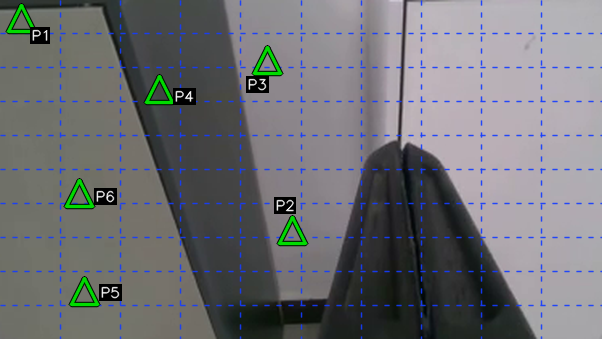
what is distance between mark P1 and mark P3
Around 33.8 cm.

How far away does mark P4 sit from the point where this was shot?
Its depth is about 43.9 cm.

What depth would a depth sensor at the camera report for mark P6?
That's 48.1 cm.

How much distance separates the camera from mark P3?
It's about 68.6 cm away.

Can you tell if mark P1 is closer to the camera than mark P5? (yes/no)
yes

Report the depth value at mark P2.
Mark P2 sits about 87.4 cm away.

